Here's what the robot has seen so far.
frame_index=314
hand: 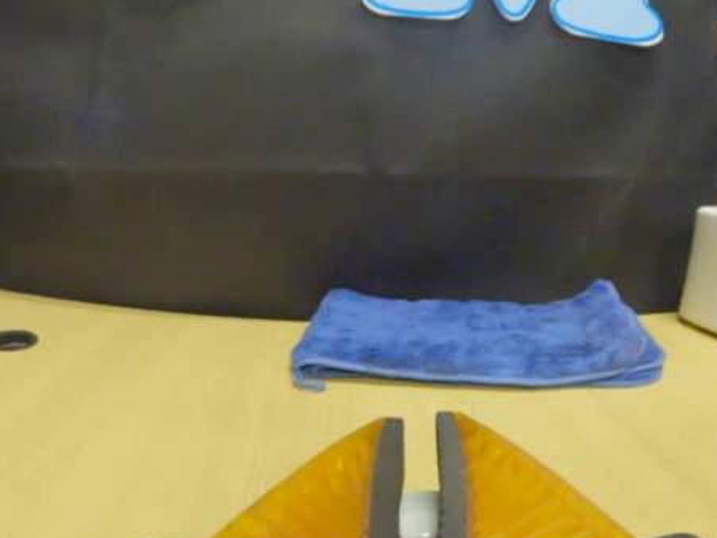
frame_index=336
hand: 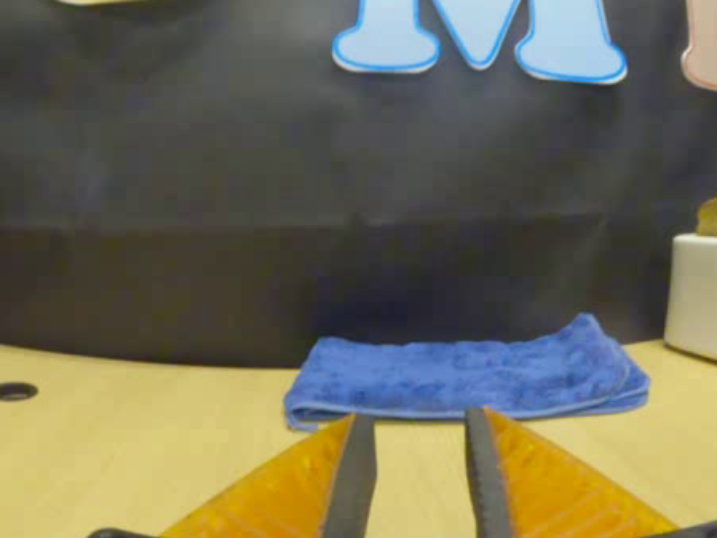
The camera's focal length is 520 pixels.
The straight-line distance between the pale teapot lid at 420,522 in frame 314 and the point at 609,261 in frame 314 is 58.0 cm.
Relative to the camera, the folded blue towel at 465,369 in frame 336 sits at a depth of 52.2 cm.
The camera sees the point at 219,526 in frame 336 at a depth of 8.2 cm.
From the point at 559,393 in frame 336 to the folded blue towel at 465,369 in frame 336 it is 10.5 cm.
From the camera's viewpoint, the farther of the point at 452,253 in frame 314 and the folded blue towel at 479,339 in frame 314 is the point at 452,253 in frame 314.
